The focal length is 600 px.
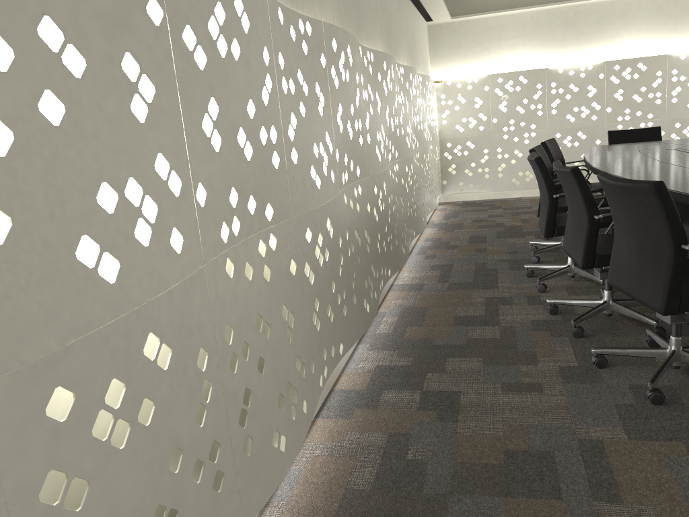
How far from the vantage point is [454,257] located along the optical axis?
4.37m

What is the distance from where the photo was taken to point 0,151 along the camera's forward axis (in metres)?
0.83

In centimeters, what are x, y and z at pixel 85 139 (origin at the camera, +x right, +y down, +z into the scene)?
(-40, -18, 91)

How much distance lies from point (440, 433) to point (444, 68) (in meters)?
5.65

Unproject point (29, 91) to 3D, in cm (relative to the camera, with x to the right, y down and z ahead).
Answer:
(-43, -23, 81)

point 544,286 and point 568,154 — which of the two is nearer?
point 544,286

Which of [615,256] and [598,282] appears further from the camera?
[598,282]

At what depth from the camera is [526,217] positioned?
566cm

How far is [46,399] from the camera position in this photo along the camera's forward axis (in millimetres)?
805

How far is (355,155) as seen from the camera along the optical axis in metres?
2.76

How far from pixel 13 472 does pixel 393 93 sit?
3.40 metres

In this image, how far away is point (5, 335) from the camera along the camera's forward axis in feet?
2.46

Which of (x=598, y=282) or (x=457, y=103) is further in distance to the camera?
(x=457, y=103)

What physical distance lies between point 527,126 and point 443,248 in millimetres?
2728

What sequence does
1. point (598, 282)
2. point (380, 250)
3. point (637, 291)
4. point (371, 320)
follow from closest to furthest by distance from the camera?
point (637, 291)
point (371, 320)
point (380, 250)
point (598, 282)

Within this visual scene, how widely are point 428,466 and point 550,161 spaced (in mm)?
2970

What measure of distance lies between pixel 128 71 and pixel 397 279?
2.92 metres

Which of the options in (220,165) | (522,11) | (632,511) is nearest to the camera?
(220,165)

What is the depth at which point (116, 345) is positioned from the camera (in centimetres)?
94

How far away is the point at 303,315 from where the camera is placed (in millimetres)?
1904

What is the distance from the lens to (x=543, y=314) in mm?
2997

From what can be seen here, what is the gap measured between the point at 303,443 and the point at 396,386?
51 cm

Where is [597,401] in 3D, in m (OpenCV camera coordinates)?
(0.88, 0.50, 2.08)
